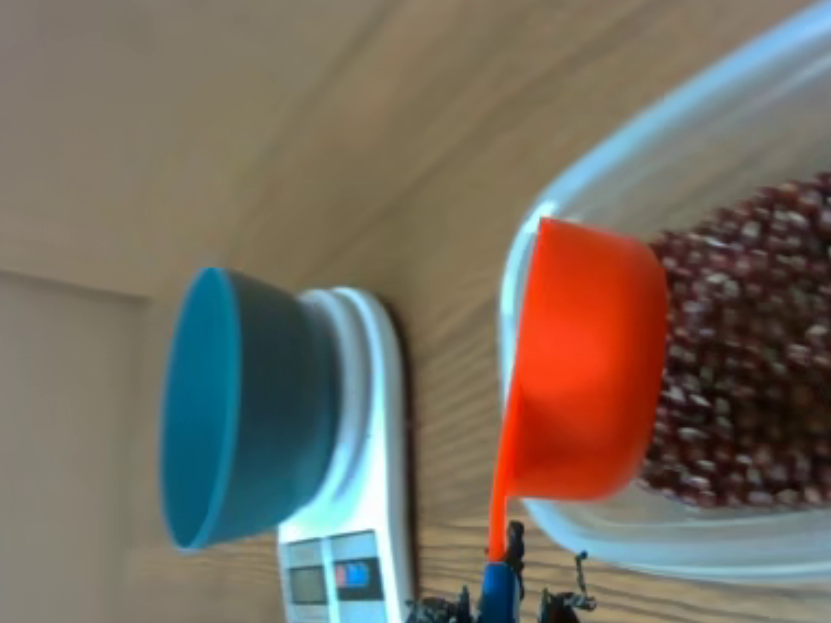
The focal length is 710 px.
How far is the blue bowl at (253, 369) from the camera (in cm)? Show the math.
True size ≈ 13.8 cm
Edges: (241, 535), (260, 282)
Apparent size = √((260 - 241)² + (535 - 282)²) = 254 px
Depth = focal length × true size / apparent size = 710 × 13.8 / 254 = 38.6 cm
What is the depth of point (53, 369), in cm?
105.2
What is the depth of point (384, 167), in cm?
48.8
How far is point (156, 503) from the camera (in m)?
0.902
